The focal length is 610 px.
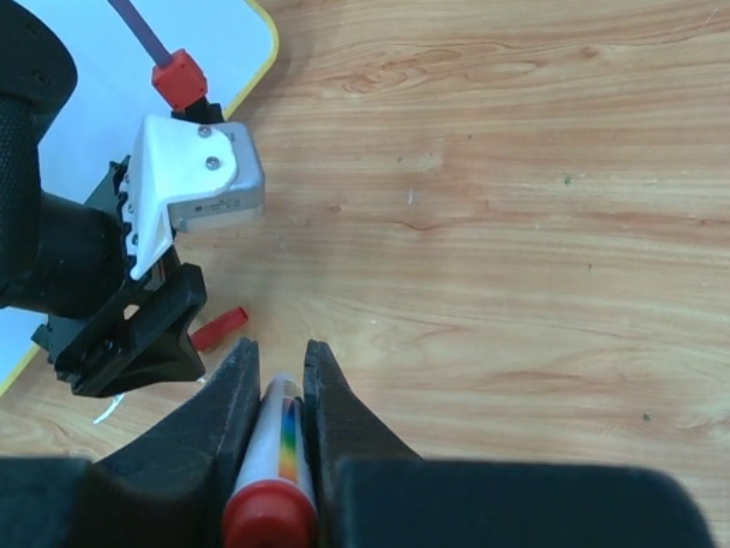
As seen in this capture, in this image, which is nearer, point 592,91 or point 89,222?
point 89,222

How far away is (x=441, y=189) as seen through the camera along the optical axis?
38.2 centimetres

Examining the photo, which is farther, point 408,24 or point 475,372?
point 408,24

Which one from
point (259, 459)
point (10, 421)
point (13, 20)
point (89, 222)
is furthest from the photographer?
point (10, 421)

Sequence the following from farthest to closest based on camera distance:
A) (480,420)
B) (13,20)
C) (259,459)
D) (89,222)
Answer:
(480,420), (89,222), (13,20), (259,459)

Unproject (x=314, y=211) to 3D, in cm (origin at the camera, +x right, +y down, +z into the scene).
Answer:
(-3.5, -4.2, 40.5)

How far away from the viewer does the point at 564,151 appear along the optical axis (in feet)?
1.201

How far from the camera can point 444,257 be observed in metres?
0.365

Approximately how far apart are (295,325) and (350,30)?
229 mm

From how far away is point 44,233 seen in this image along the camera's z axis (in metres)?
0.253

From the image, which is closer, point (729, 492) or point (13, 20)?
point (13, 20)

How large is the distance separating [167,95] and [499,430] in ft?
0.756

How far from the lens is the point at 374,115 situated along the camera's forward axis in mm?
418

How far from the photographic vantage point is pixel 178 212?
25.0 cm

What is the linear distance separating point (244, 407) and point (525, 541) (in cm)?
7.4

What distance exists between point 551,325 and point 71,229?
0.805 feet

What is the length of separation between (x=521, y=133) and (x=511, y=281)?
0.314ft

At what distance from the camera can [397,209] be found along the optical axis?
15.21 inches

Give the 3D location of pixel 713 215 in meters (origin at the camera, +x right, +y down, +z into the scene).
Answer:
(0.178, -0.030, 0.328)

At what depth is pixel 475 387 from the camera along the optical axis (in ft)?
1.090

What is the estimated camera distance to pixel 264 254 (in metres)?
0.405

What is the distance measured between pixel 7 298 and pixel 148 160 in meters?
0.088

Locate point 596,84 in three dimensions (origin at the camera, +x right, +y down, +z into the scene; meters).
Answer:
(0.137, -0.113, 0.375)
